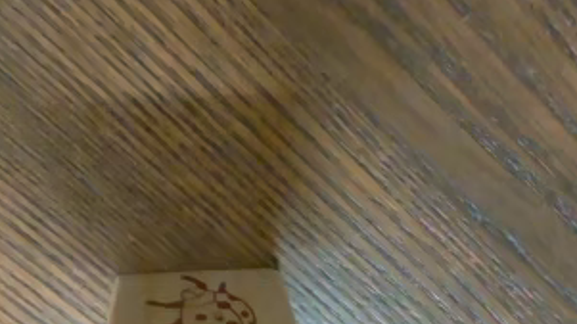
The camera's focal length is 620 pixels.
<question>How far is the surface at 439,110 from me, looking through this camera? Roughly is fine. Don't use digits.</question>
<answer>eleven centimetres</answer>
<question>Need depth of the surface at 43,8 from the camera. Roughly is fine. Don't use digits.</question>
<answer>nine centimetres</answer>
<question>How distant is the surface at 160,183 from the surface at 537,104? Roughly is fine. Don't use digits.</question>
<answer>six centimetres</answer>
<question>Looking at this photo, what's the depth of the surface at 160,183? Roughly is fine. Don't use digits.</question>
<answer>ten centimetres</answer>
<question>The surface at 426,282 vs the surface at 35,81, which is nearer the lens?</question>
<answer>the surface at 35,81</answer>
